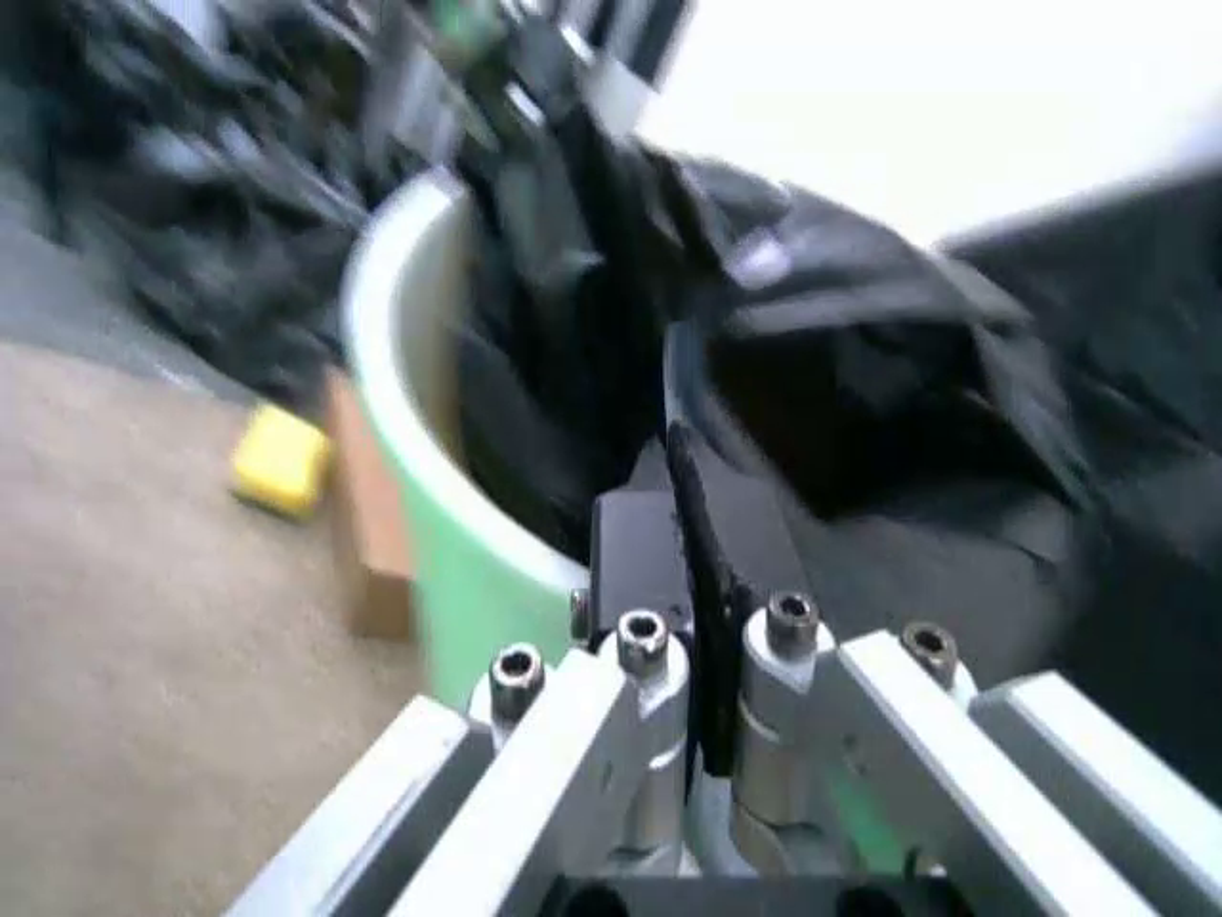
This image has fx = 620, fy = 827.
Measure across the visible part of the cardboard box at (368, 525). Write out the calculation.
Actual size ~ 25.7 cm
Edges: (351, 384), (383, 636)
Size in the image = sqrt((383 - 351)**2 + (636 - 384)**2) = 254 px
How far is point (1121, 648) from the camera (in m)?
0.336
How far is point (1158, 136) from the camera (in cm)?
39.2
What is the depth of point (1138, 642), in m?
0.332
